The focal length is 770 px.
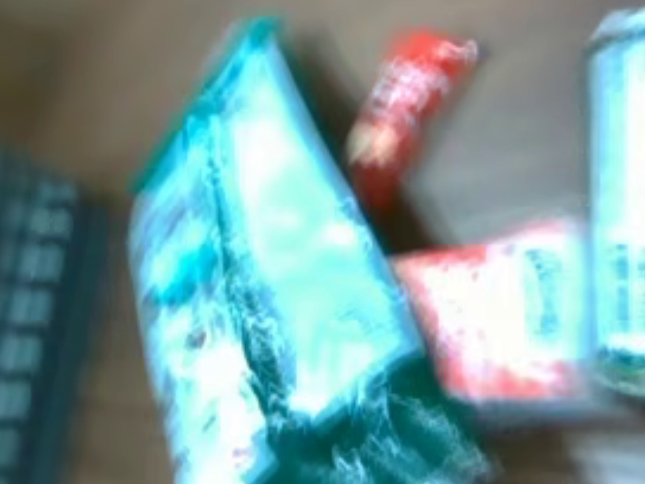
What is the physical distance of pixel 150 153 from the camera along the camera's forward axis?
1.991 ft

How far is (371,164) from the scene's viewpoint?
1.095ft

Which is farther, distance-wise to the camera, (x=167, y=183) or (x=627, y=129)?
(x=167, y=183)

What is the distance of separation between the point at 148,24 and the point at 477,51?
464 mm

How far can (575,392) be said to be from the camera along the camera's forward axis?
0.696 feet

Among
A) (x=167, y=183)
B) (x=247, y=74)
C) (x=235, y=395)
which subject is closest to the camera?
(x=235, y=395)

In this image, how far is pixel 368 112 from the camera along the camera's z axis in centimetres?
37.0

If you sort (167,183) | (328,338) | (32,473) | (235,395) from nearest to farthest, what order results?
(328,338) → (235,395) → (167,183) → (32,473)

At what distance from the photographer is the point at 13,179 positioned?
55.8cm

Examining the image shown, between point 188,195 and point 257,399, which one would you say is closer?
point 257,399

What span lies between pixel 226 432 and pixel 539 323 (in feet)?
0.425

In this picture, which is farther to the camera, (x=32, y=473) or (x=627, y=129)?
(x=32, y=473)

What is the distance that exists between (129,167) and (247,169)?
0.304m

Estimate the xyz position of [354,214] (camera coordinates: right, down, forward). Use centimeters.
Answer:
(1.1, -1.0, 30.6)

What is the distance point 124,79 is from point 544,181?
1.762 ft

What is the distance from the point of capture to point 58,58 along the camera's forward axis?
1001 millimetres

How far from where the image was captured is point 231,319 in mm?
321

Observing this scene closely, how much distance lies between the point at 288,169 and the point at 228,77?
11.5cm

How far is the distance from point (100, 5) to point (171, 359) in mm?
665

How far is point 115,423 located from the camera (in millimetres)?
504

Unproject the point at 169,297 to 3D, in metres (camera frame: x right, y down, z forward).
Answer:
(-0.077, 0.028, 0.381)

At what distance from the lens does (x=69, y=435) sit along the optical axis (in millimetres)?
563

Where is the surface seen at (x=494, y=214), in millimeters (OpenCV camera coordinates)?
(59, -10, 288)
